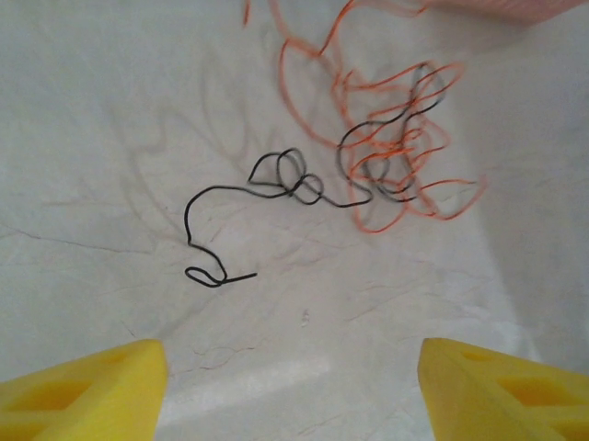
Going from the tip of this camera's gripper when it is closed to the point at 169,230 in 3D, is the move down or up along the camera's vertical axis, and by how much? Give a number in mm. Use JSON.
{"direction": "up", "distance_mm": 31}

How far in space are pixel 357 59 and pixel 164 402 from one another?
0.837ft

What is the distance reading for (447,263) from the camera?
29.4 cm

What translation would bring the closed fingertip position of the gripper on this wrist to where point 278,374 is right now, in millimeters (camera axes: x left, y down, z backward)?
(8, 59, -130)

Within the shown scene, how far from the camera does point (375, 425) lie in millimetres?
254

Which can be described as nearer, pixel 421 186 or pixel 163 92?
pixel 163 92

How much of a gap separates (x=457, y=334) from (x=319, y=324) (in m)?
0.135

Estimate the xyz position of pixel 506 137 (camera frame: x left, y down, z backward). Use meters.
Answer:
(-0.204, -0.079, -0.337)

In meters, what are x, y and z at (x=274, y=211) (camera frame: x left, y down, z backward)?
(0.009, -0.006, -0.227)

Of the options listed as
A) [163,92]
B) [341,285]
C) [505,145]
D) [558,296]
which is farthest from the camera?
[558,296]

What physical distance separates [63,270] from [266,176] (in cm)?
12.0

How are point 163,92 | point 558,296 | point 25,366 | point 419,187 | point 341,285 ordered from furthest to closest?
1. point 558,296
2. point 419,187
3. point 341,285
4. point 163,92
5. point 25,366

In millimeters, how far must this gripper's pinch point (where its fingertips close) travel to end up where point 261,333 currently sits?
132

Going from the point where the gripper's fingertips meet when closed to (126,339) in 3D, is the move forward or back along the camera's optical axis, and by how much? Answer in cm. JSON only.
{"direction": "forward", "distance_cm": 9.3}

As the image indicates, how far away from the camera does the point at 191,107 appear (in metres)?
0.207

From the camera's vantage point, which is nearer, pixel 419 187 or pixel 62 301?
pixel 62 301

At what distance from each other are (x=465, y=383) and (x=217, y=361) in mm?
163

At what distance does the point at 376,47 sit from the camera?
271 mm

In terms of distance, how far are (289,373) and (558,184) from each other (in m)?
0.343

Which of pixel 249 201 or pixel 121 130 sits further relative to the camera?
pixel 249 201

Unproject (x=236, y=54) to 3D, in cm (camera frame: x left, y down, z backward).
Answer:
(3.2, -10.3, -22.0)

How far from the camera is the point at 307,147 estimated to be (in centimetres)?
24.0

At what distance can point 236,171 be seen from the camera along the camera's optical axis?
217 mm

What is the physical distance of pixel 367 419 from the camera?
0.825 ft

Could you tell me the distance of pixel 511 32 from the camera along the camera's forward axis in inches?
13.69

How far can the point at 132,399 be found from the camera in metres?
0.076

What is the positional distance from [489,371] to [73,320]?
0.181 m
